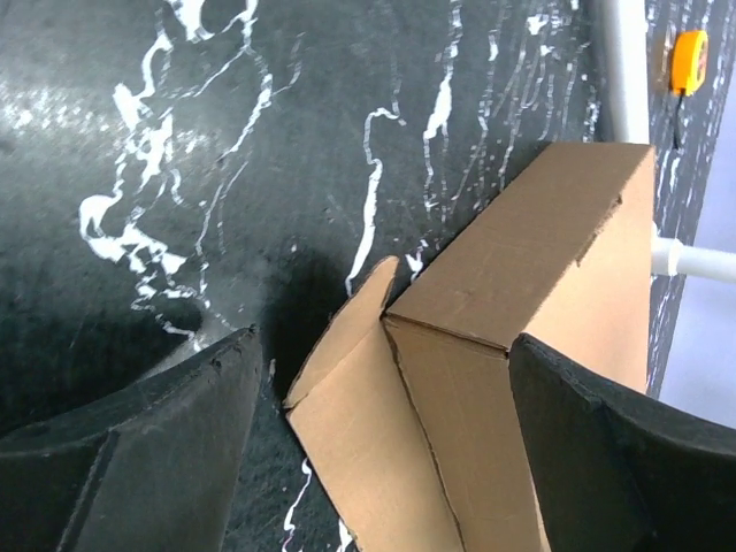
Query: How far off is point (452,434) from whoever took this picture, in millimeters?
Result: Depth: 241 mm.
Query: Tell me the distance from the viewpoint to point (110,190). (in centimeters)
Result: It's about 13 cm away.
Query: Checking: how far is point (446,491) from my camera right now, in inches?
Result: Around 11 in.
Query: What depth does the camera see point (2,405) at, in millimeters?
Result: Looks like 122 mm.
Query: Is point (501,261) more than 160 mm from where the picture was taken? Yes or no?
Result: Yes
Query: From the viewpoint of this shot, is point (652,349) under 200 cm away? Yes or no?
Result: Yes
